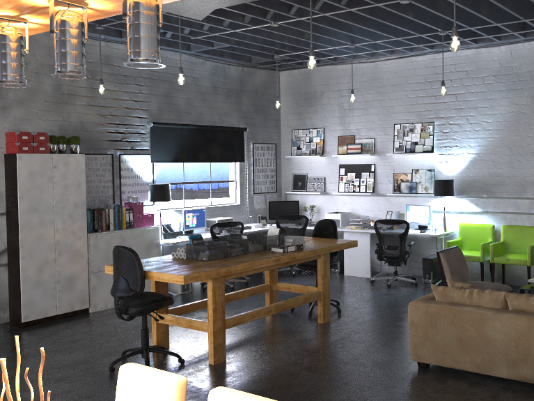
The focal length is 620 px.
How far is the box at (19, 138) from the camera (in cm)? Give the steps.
Edges: (5, 137), (33, 137)
True size: about 32.6 cm
Size in the image = 33 - 5 = 28 px
Distance = focal length * true size / size in the image = 620 * 32.6 / 28 = 721.9 cm
